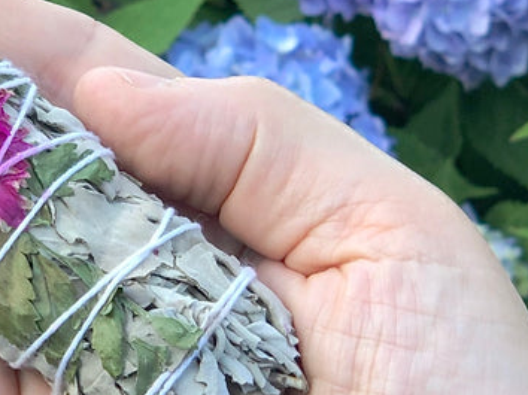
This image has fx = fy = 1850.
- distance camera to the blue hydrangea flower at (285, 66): 65 centimetres
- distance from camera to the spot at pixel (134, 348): 54 centimetres
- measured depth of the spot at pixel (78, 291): 54 centimetres
